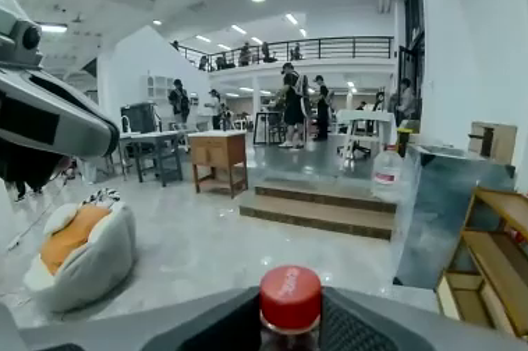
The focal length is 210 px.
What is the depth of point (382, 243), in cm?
162.6
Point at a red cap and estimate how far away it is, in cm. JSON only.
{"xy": [289, 289], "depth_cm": 10.1}
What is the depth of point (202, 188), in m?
2.848
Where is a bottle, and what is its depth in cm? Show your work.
Pixel: (387, 165)
Edges: (384, 199), (389, 145)
Size in pixels = sqrt((389 - 384)^2 + (199 - 145)^2) = 54 px
Actual size ≈ 52.7 cm
Distance from the camera = focal length * actual size / size in pixels = 210 * 52.7 / 54 = 204.9 cm
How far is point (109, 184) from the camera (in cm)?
299.0
